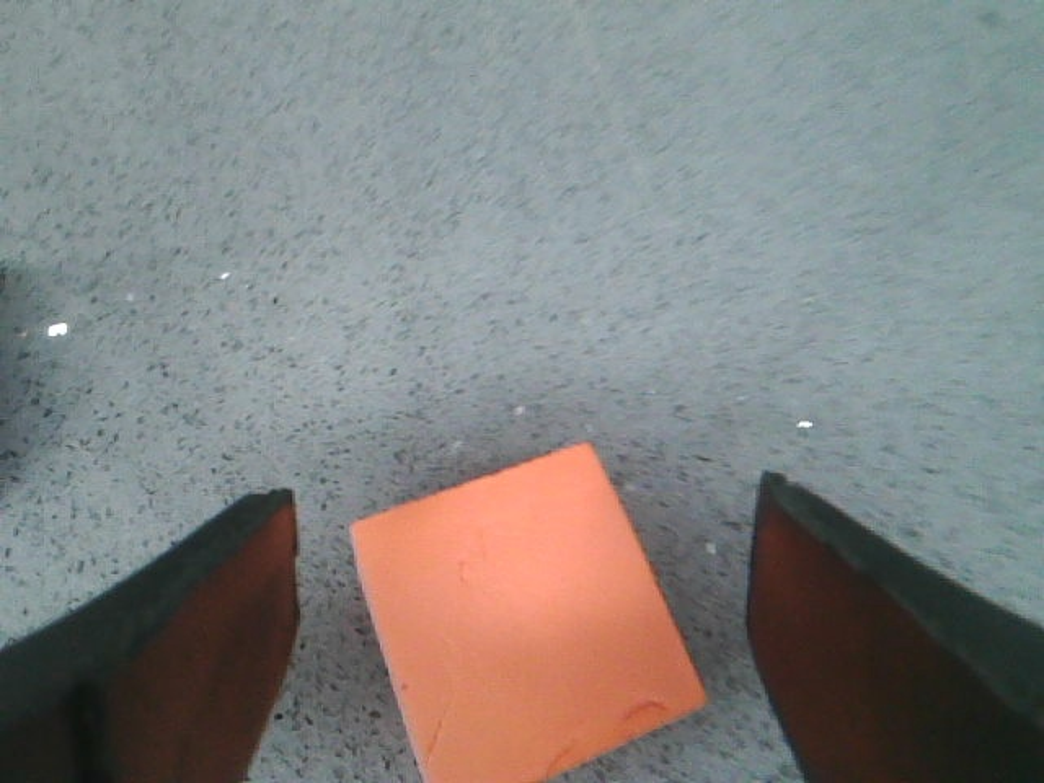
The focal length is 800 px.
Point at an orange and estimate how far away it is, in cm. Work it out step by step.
Location: (522, 627)
Edge pixels: (388, 672), (656, 578)
Apparent size = sqrt((656 - 388)^2 + (672 - 578)^2) = 284 px
Real size ≈ 6.1 cm
Depth = focal length * real size / apparent size = 800 * 6.1 / 284 = 17.2 cm
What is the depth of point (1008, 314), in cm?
30.6
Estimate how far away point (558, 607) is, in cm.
17.3
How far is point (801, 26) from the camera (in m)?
0.364
